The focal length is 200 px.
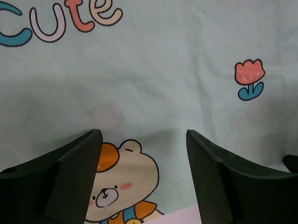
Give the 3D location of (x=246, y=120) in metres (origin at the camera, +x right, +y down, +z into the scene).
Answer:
(0.088, 0.008, 0.177)

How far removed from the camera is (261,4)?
15.8 centimetres

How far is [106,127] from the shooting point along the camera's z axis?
0.147 m

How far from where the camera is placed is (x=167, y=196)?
0.172m

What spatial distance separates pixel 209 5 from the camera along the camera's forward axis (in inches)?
5.83

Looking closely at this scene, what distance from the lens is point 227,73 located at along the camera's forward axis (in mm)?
163

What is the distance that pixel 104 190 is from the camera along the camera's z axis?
15.6 centimetres

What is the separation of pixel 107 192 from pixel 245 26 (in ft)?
0.572

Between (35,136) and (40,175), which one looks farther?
(35,136)

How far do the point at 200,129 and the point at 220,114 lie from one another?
0.022 metres

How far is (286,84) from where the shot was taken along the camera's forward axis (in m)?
0.180

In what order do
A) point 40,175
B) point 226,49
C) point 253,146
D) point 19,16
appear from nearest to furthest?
point 40,175 → point 19,16 → point 226,49 → point 253,146

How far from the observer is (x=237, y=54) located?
0.531 ft

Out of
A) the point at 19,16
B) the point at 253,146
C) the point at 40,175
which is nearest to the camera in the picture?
the point at 40,175

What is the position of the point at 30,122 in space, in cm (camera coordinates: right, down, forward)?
(-8.0, 0.7, 13.3)

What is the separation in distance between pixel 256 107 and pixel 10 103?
0.194 m

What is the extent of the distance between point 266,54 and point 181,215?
0.534 feet

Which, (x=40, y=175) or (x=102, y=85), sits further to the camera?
(x=102, y=85)

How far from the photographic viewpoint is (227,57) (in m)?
0.160

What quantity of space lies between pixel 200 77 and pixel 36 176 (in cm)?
13.1

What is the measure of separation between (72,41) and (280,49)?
17.2 centimetres

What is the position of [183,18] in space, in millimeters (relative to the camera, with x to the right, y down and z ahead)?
(26, -69, 145)
